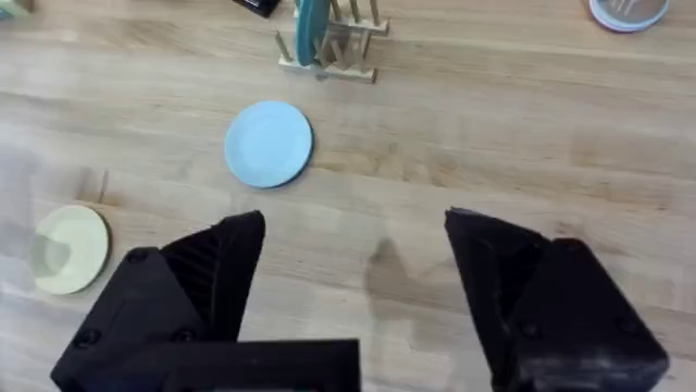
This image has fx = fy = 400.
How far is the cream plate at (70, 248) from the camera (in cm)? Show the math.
Real size ≈ 11.7 cm
Opposite edges: (71, 205), (71, 293)
Size in the image = 293 - 205 = 88 px
Depth = focal length · real size / size in the image = 400 · 11.7 / 88 = 53.2 cm
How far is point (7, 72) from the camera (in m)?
0.60
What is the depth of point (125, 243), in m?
0.51
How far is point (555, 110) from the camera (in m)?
0.46
